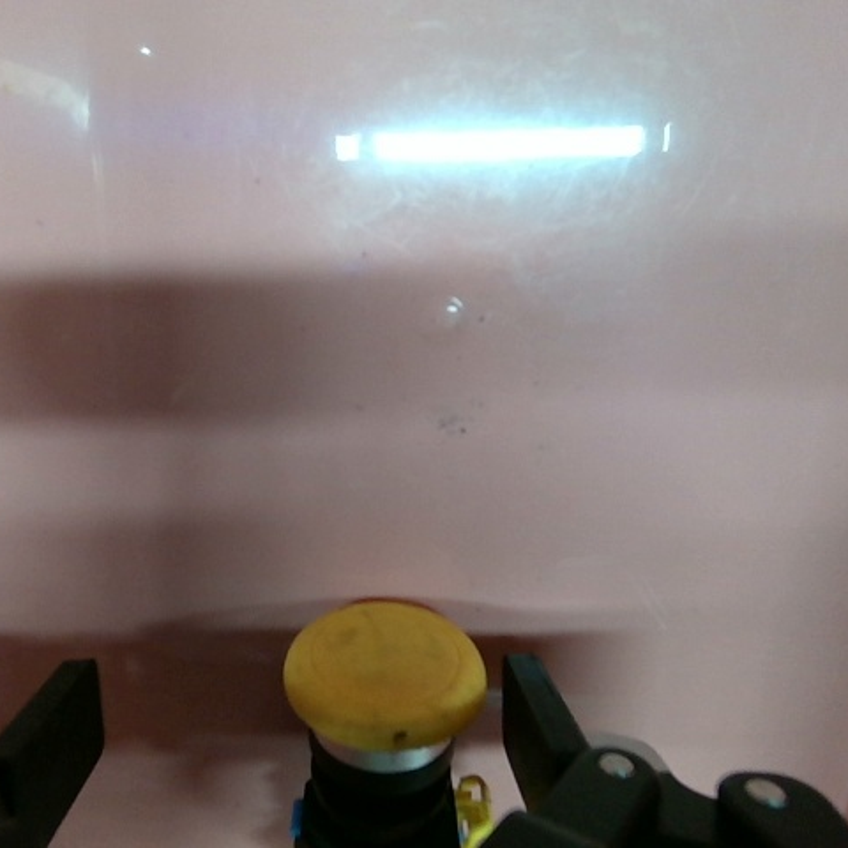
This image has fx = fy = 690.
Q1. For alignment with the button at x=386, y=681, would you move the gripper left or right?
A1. right

